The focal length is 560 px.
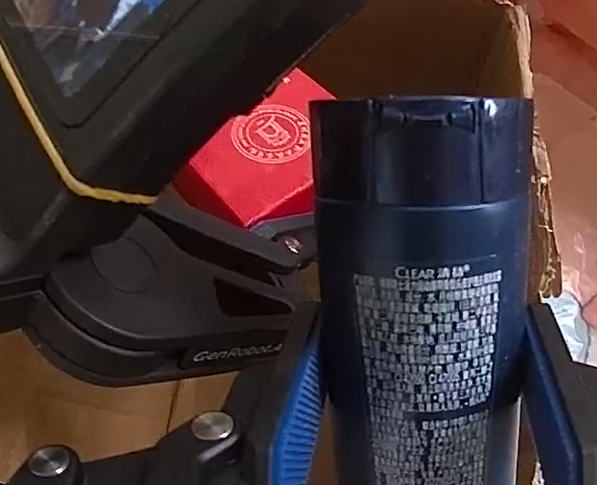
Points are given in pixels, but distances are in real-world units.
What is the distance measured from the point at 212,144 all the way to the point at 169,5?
0.122m

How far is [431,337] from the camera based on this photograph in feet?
0.299

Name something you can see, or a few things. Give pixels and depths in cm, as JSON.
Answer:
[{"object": "upright dark blue shampoo bottle", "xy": [426, 330], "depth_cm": 9.1}, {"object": "red box", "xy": [257, 157], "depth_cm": 20.0}]

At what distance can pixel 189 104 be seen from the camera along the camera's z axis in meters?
0.088

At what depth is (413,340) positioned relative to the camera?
9.2 cm

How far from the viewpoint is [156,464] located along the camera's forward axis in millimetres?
75

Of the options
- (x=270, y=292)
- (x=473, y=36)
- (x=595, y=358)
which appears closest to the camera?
(x=270, y=292)

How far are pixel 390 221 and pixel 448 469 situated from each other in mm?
49

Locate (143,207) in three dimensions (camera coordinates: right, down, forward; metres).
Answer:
(-0.030, -0.006, 0.104)

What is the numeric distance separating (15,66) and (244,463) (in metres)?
0.076

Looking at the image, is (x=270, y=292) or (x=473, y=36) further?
(x=473, y=36)

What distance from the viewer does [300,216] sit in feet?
0.632

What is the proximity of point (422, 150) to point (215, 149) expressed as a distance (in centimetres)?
13.3

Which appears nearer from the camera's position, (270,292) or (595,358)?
(270,292)

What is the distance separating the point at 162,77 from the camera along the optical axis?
80 millimetres

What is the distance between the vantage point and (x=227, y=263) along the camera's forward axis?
0.160 meters

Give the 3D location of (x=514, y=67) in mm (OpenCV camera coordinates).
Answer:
(90, -74, 214)

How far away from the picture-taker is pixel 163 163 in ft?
0.317
